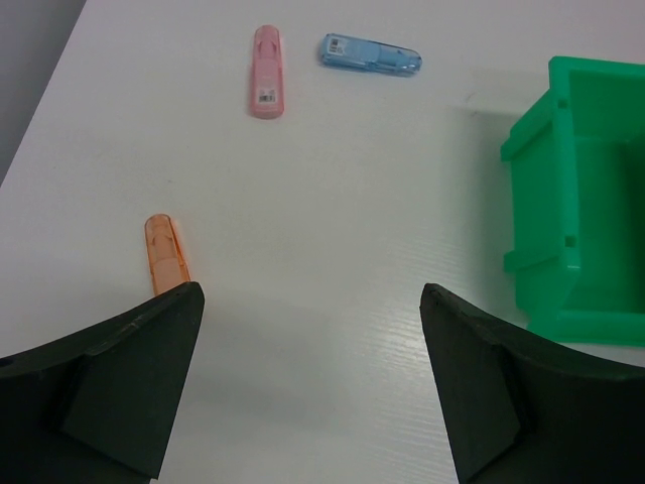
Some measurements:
Question: The point at (582, 94) nearer to the lens than the point at (238, 24)? Reply YES or NO.
Answer: YES

Question: How far is the point at (156, 354) located from the point at (584, 357)? Measure in m.
Answer: approximately 0.105 m

Question: Can you tell how far the point at (156, 354) is from the camera? Measure in m.
Answer: approximately 0.110 m

Question: Need depth of the point at (368, 274) from the camera. Measure in m.
Answer: approximately 0.291 m

Question: What is the Euclidean distance between the point at (194, 403) and the point at (341, 393)? Measure in m.
Answer: approximately 0.101 m

Question: What's the distance from my viewpoint to the point at (194, 403)? Measure in m.
Answer: approximately 0.266 m

Question: Order the point at (584, 357) and the point at (341, 393) by distance to the camera: which is closest?
Answer: the point at (584, 357)

